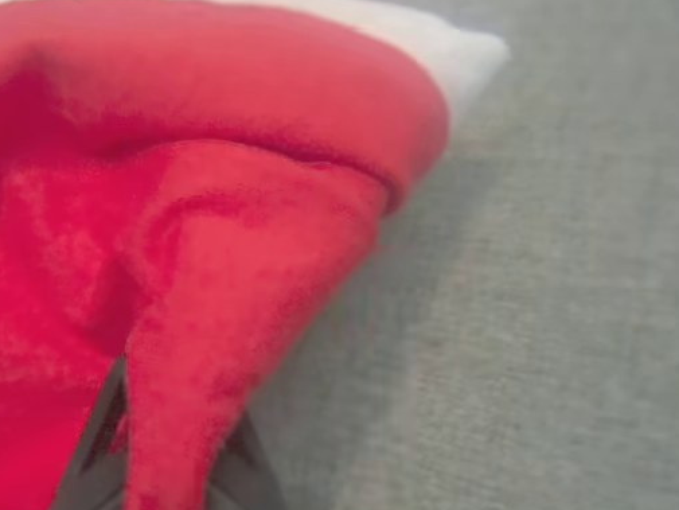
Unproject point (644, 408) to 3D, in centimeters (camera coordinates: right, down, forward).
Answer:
(4.7, 2.5, 11.9)

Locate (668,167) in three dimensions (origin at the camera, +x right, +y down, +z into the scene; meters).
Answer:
(0.058, -0.015, 0.142)

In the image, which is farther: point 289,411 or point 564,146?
point 564,146

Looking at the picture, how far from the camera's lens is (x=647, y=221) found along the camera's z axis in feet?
0.45

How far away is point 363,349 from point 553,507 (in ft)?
0.13

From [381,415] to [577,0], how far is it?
0.351ft

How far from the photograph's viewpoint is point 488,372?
0.411 ft

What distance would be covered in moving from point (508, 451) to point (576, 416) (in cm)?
1.2

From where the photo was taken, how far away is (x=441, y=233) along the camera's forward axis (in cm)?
14.2

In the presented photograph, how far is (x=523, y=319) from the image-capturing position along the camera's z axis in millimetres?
129

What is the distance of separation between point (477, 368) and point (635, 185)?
4.6 centimetres

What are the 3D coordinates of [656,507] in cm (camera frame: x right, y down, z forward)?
(4.6, 3.8, 11.1)

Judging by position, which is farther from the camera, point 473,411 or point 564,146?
point 564,146

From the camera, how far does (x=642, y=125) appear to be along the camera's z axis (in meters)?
0.15

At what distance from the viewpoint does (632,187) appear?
14.0 cm

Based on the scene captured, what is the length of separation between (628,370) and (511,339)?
0.70 inches

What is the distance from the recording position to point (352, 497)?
0.12m

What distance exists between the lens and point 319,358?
0.13 metres

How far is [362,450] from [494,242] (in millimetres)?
47

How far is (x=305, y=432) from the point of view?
0.12 metres
